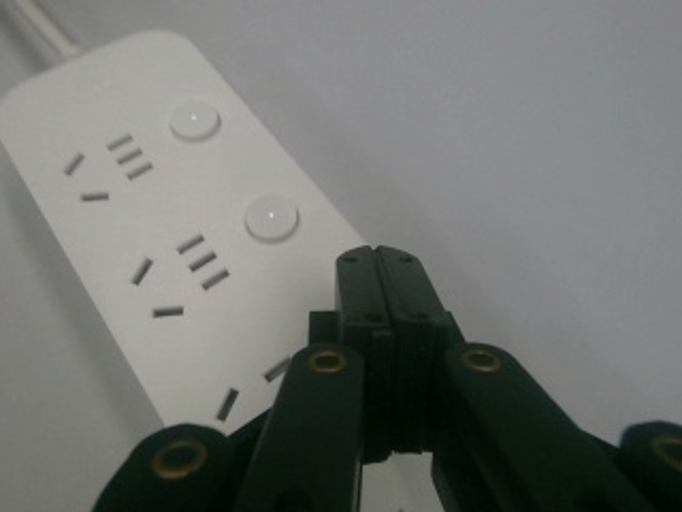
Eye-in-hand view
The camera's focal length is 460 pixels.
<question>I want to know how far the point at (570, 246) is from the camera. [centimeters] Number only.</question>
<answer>16.5</answer>
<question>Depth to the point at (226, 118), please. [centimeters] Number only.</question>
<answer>14.1</answer>
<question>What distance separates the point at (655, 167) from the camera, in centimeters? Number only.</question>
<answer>18.2</answer>
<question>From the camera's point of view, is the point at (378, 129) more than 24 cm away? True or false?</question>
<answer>false</answer>
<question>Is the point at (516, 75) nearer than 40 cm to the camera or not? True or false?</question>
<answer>true</answer>
